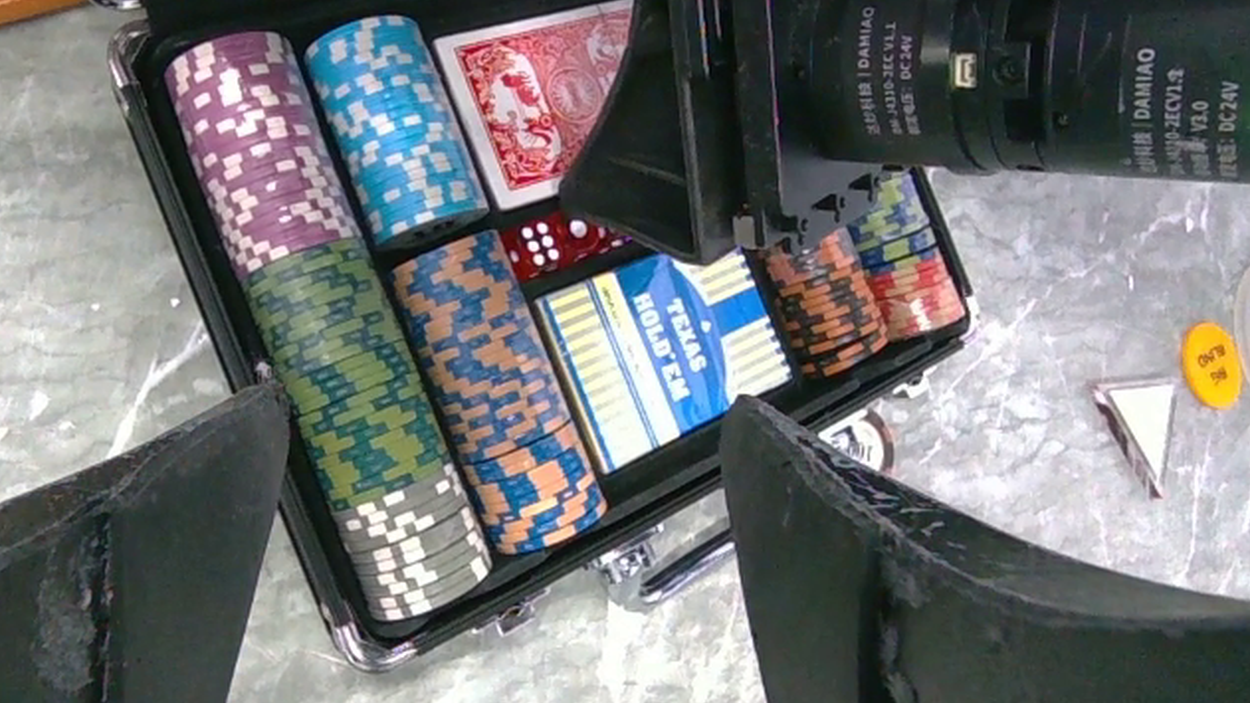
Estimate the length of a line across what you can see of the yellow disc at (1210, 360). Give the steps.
Real size ≈ 5.0 cm
Edges: (1201, 322), (1222, 407)
Size in pixels = sqrt((1222 - 1201)^2 + (407 - 322)^2) = 88 px
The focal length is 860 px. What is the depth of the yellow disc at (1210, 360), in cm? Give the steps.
Distance = focal length * real size / size in pixels = 860 * 5.0 / 88 = 48.9 cm
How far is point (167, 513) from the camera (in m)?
0.101
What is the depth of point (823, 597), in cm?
9.5
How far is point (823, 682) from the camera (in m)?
0.095
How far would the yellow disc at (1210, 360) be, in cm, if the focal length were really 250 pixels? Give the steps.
Distance = focal length * real size / size in pixels = 250 * 5.0 / 88 = 14.2 cm
